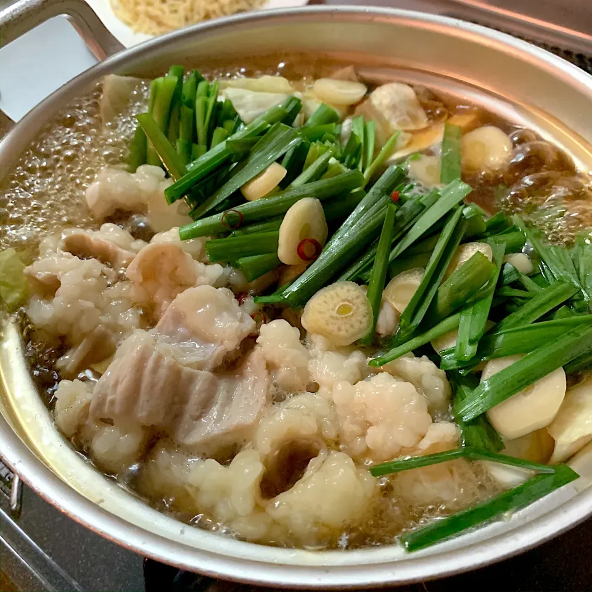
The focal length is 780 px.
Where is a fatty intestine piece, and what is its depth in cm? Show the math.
Position in the image: (180, 395)
Endpoints: (99, 380), (263, 410)
Apparent span = √((263 − 99)² + (410 − 380)²) = 167 px
Actual span ≈ 4.5 cm
Distance from the camera = focal length × actual span / apparent span = 780 × 4.5 / 167 = 21.0 cm
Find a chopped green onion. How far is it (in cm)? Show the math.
Position in the image: (275, 203)
Endpoints: (179, 233), (360, 176)
Apparent span = √((360 − 179)² + (233 − 176)²) = 190 px
Actual span ≈ 5.8 cm
Distance from the camera = focal length × actual span / apparent span = 780 × 5.8 / 190 = 23.8 cm
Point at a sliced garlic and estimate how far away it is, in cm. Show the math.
Position in the image: (526, 402)
Endpoints: (489, 419), (565, 384)
Apparent span = √((565 − 489)² + (419 − 384)²) = 84 px
Actual span ≈ 2.1 cm
Distance from the camera = focal length × actual span / apparent span = 780 × 2.1 / 84 = 19.5 cm
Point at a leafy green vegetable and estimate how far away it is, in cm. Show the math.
Position in the image: (488, 509)
Endpoints: (404, 545), (575, 471)
Apparent span = √((575 − 404)² + (545 − 471)²) = 186 px
Actual span ≈ 4.5 cm
Distance from the camera = focal length × actual span / apparent span = 780 × 4.5 / 186 = 18.9 cm
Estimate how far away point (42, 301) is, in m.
0.229
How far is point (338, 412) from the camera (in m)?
0.205
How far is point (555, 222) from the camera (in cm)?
25.2
